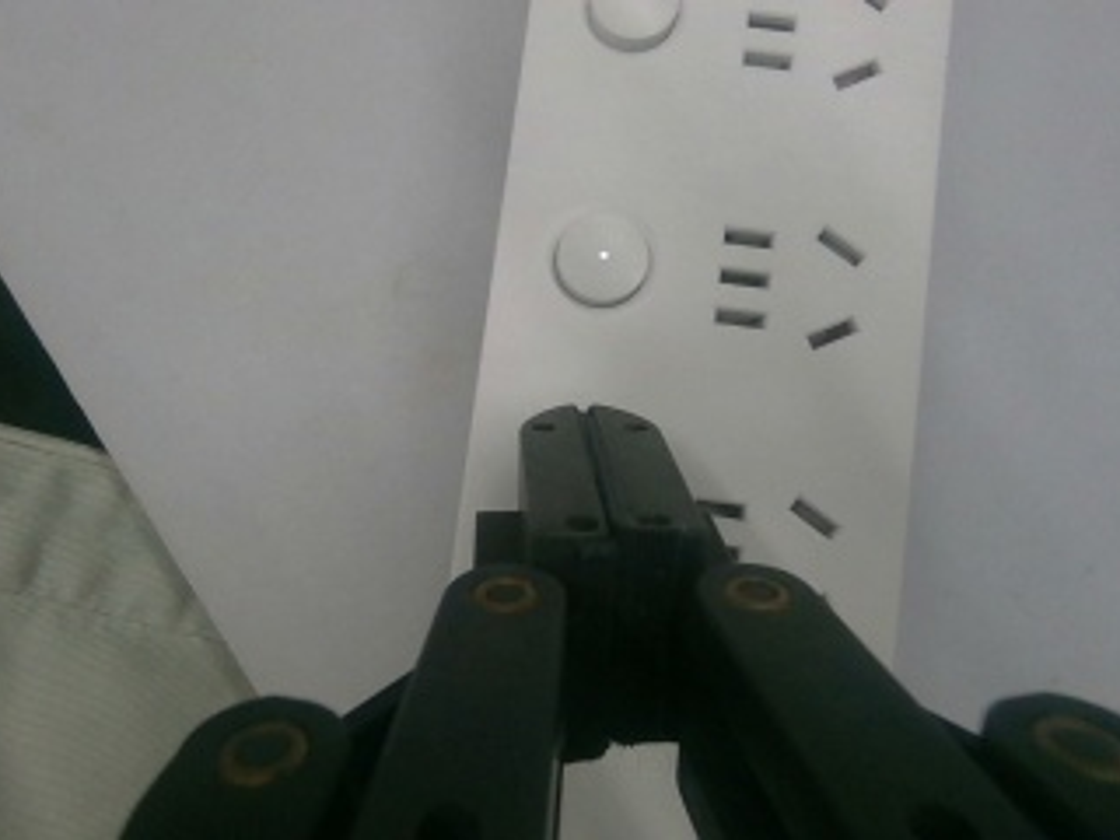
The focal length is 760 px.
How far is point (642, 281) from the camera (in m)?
0.116
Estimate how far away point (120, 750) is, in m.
0.167
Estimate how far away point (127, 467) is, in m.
0.145
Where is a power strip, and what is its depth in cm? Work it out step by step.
Position in the image: (708, 285)
Endpoints: (491, 291), (920, 332)
Span in pixels = sqrt((920 - 491)**2 + (332 - 291)**2) = 431 px
Real span ~ 6.5 cm
Distance = focal length * real span / span in pixels = 760 * 6.5 / 431 = 11.5 cm
